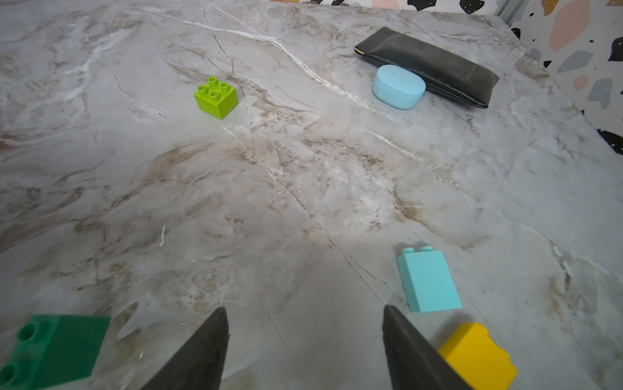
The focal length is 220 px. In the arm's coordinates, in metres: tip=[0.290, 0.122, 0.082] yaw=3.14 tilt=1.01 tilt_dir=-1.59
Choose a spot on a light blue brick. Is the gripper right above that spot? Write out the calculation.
Light blue brick: pixel (428, 282)
Spot straight below the gripper: (304, 325)
Offset right in the picture ≈ 0.091 m
Offset up in the picture ≈ 0.026 m
Picture right, in the arm's axes = (cos(yaw), sin(yaw)) = (cos(3.14), sin(3.14)) = (-1.000, 0.002)
Picture up, in the arm's axes = (-sin(yaw), cos(yaw)) = (-0.002, -1.000)
Move = offset right × picture right + offset up × picture up = 0.091 × (-1.000, 0.002) + 0.026 × (-0.002, -1.000) = (-0.091, -0.026) m
Target = tip + move = (0.290, 0.122) + (-0.091, -0.026) = (0.199, 0.096) m
Distance to move = √((-0.091)² + (-0.026)²) = 0.095 m
Lined up (within 0.02 m)? 0.095 ≥ 0.02, so no
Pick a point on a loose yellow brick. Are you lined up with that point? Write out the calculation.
Loose yellow brick: pixel (476, 357)
Spot straight below the gripper: (304, 325)
Offset right in the picture ≈ 0.111 m
Offset up in the picture ≈ -0.017 m
Picture right, in the arm's axes = (cos(yaw), sin(yaw)) = (cos(3.14), sin(3.14)) = (-1.000, 0.002)
Picture up, in the arm's axes = (-sin(yaw), cos(yaw)) = (-0.002, -1.000)
Move = offset right × picture right + offset up × picture up = 0.111 × (-1.000, 0.002) + (-0.017) × (-0.002, -1.000) = (-0.111, 0.017) m
Target = tip + move = (0.290, 0.122) + (-0.111, 0.017) = (0.179, 0.139) m
Distance to move = √((-0.111)² + 0.017²) = 0.112 m
Lined up (within 0.02 m)? 0.112 ≥ 0.02, so no
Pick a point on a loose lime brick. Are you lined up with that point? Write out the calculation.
Loose lime brick: pixel (215, 96)
Spot straight below the gripper: (304, 325)
Offset right in the picture ≈ -0.095 m
Offset up in the picture ≈ 0.192 m
Picture right, in the arm's axes = (cos(yaw), sin(yaw)) = (cos(3.14), sin(3.14)) = (-1.000, 0.002)
Picture up, in the arm's axes = (-sin(yaw), cos(yaw)) = (-0.002, -1.000)
Move = offset right × picture right + offset up × picture up = -0.095 × (-1.000, 0.002) + 0.192 × (-0.002, -1.000) = (0.095, -0.192) m
Target = tip + move = (0.290, 0.122) + (0.095, -0.192) = (0.385, -0.070) m
Distance to move = √(0.095² + (-0.192)²) = 0.214 m
Lined up (within 0.02 m)? 0.214 ≥ 0.02, so no
